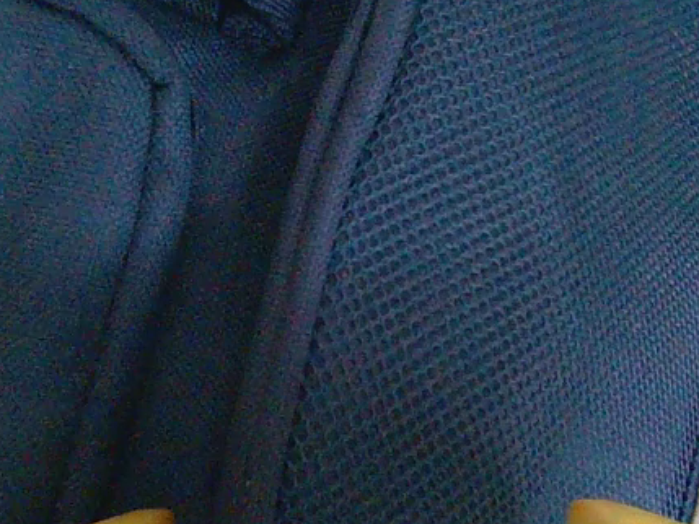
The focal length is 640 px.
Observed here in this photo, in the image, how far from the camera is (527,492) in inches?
3.95

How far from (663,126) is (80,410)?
12.0cm

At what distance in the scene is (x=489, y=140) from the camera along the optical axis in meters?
0.099

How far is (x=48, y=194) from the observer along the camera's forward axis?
0.101m

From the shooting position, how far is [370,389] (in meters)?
0.088

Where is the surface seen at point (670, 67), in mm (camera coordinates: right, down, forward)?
(65, -39, 129)

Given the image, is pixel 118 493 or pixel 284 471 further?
pixel 118 493

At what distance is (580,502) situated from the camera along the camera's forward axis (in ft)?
0.281

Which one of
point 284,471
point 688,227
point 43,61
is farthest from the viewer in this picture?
point 688,227

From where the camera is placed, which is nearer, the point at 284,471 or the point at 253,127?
the point at 284,471

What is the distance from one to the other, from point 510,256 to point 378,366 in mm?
28

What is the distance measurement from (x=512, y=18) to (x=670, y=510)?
0.318 ft

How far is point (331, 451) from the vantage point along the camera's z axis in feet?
0.278

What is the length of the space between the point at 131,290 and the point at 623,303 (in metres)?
0.086

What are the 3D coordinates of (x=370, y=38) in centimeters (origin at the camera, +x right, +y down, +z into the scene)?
(0.3, -3.3, 9.5)

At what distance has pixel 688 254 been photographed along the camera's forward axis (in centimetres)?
12.5

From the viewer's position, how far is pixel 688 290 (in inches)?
4.89

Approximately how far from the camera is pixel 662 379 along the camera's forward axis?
119 mm

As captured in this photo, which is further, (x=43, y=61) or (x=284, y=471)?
(x=43, y=61)

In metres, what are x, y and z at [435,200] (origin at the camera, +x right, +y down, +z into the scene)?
(0.013, -0.009, 0.094)

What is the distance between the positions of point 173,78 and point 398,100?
0.132 ft

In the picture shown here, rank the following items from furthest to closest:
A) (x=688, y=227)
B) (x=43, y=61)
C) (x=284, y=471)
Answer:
(x=688, y=227), (x=43, y=61), (x=284, y=471)

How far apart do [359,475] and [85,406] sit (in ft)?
0.155
